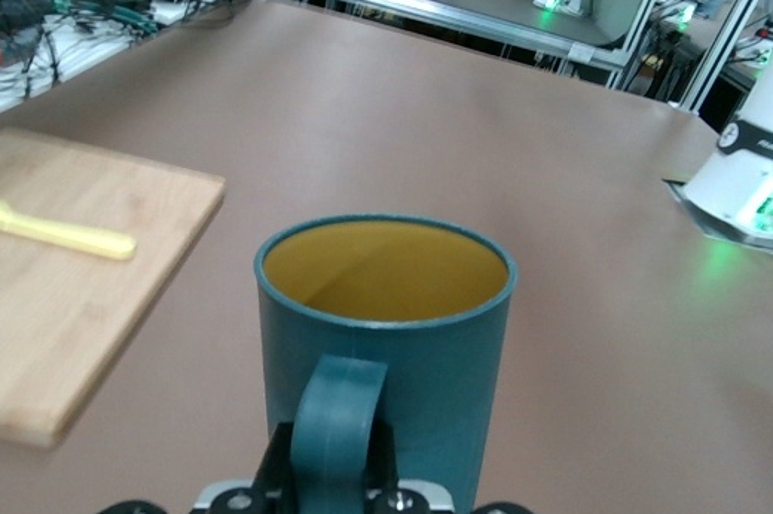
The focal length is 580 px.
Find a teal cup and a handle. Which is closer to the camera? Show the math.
Teal cup: at (385, 306), depth ≈ 21.8 cm
Handle: at (342, 392), depth ≈ 14.2 cm
Depths: 14.2 < 21.8
Answer: handle
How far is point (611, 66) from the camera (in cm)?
192.8
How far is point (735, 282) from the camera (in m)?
0.709
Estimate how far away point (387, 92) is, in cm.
102.7
